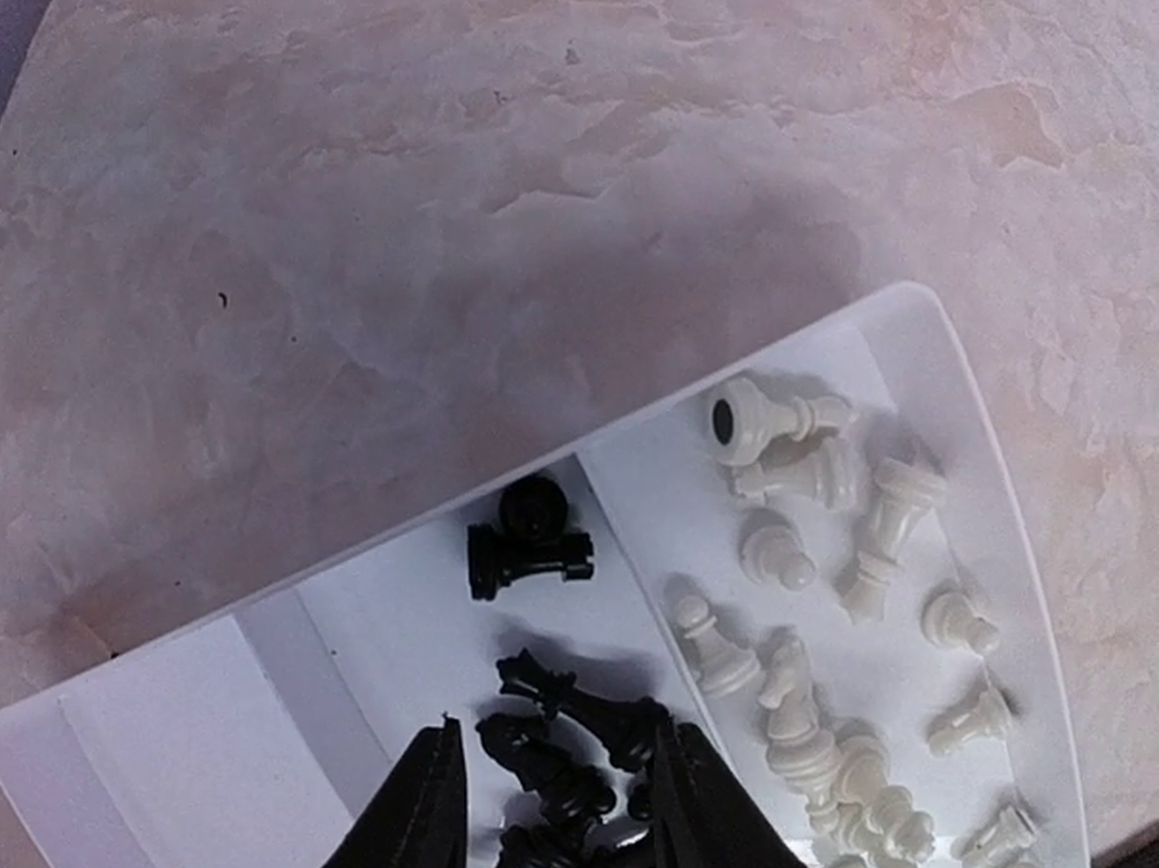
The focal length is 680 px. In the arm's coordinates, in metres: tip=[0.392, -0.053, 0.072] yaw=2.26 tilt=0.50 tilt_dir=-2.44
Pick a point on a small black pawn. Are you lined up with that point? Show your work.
Small black pawn: pixel (540, 849)
Going straight down, the gripper lands at: (557, 642)
Offset right in the image ≈ -0.005 m
Offset up in the image ≈ -0.056 m
Image right, in the arm's axes = (cos(yaw), sin(yaw)) = (cos(2.26), sin(2.26)) = (-0.636, 0.772)
Image up, in the arm's axes = (-sin(yaw), cos(yaw)) = (-0.772, -0.636)
Move = offset right · image right + offset up · image up = -0.005 · (-0.636, 0.772) + (-0.056) · (-0.772, -0.636) = (0.046, 0.032) m
Target = tip + move = (0.392, -0.053) + (0.046, 0.032) = (0.438, -0.021) m
Length of the move = √(0.046² + 0.032²) = 0.056 m
Lined up (within 0.02 m)? 0.056 ≥ 0.02, so no
